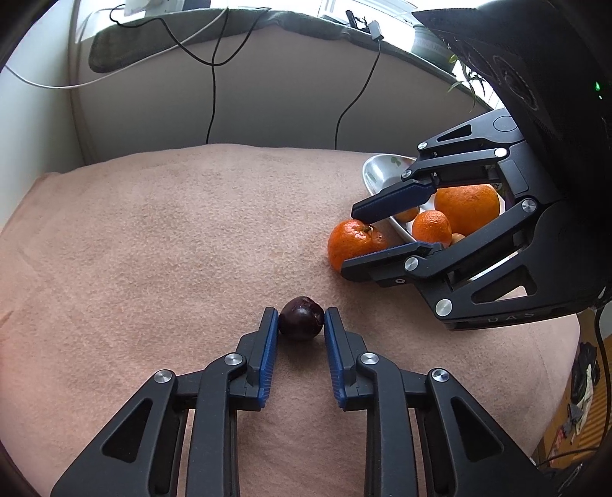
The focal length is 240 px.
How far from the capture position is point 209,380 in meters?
0.065

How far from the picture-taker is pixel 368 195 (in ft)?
0.758

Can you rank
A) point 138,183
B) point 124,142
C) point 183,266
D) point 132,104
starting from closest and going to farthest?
point 183,266, point 138,183, point 132,104, point 124,142

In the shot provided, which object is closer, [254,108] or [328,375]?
[328,375]

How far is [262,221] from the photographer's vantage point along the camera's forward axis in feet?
0.582

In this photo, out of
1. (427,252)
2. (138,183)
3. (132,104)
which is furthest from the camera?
(132,104)

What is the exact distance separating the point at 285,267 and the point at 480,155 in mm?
138

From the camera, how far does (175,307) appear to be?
0.394 feet

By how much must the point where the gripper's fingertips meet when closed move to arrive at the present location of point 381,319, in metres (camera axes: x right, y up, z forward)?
(0.052, -0.007, 0.012)

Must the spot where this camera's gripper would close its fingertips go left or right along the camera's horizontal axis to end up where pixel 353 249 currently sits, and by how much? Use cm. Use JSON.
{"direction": "right", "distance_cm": 3.2}

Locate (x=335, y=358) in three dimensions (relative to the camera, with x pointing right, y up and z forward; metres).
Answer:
(0.013, -0.039, 0.082)

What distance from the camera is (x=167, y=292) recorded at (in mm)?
125

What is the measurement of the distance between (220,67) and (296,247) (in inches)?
12.60

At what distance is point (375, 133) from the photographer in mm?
429

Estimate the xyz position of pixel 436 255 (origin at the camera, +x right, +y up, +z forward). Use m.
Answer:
(0.058, -0.001, 0.090)

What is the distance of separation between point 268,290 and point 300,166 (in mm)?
153

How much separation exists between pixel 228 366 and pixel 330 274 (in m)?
0.098

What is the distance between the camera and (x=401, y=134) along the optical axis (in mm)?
445

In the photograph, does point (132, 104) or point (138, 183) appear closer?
point (138, 183)

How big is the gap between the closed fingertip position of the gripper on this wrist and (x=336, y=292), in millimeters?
31

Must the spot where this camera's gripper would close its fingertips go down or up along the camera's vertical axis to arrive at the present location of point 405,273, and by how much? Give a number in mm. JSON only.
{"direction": "up", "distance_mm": 26}

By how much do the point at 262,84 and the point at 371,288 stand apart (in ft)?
1.139

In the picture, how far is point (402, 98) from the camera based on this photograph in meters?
0.376

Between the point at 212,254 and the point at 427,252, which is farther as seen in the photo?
the point at 212,254

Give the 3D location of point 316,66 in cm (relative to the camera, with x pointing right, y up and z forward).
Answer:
(2.5, 31.2, 29.8)

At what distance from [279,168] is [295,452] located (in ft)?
0.771

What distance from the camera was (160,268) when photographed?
13.3 centimetres
